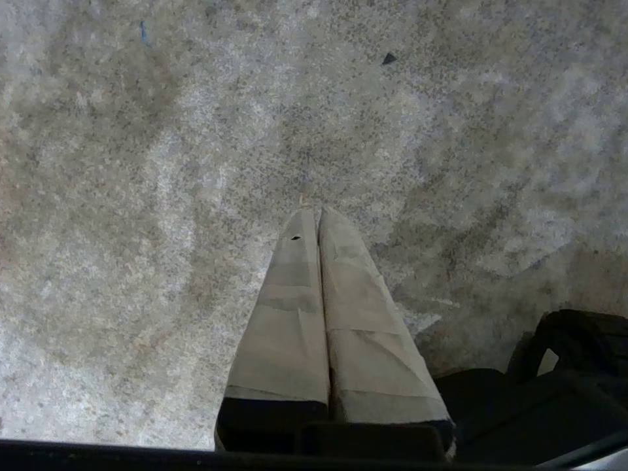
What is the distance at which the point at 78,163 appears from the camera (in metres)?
0.443

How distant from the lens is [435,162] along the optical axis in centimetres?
46.6

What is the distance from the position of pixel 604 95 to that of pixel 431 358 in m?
0.336

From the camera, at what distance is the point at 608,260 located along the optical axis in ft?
1.666

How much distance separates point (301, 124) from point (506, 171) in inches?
8.87

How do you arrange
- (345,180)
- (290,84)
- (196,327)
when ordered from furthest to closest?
(196,327)
(345,180)
(290,84)

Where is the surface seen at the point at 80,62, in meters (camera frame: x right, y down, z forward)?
(-0.241, -0.178, 0.416)

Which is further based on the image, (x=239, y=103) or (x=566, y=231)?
(x=566, y=231)

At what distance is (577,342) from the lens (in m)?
0.453

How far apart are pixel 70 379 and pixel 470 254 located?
51.4 cm

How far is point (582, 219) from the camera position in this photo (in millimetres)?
492

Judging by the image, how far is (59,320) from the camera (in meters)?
0.489

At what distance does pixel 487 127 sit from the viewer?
1.506 ft

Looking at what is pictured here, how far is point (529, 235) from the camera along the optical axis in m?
0.494

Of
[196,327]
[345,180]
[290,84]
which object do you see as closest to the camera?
[290,84]

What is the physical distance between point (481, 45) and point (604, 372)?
12.87 inches

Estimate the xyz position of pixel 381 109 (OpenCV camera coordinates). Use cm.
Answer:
(6.8, -13.0, 44.8)

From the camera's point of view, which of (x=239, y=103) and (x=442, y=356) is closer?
(x=239, y=103)

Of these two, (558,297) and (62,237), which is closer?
(62,237)

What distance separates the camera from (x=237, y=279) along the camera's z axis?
19.23 inches

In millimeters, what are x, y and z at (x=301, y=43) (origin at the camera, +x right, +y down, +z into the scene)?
(-14, -192, 426)

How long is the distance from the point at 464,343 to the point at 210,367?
31.2 cm

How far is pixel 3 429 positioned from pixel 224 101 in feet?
1.707
